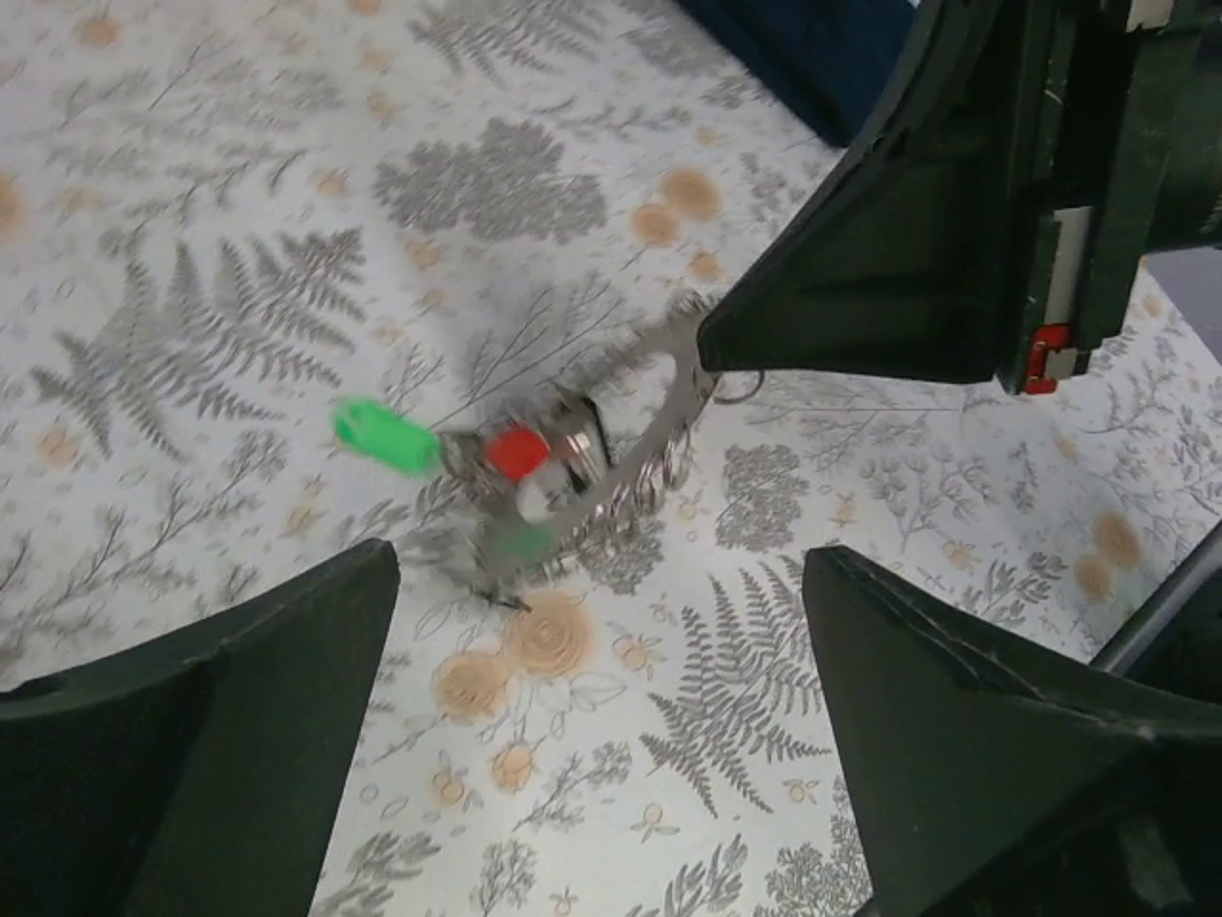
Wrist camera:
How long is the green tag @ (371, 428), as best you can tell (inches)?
2
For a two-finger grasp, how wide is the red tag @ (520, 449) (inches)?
1
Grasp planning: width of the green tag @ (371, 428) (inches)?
1
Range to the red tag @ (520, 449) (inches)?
13
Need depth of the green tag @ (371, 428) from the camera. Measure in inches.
13
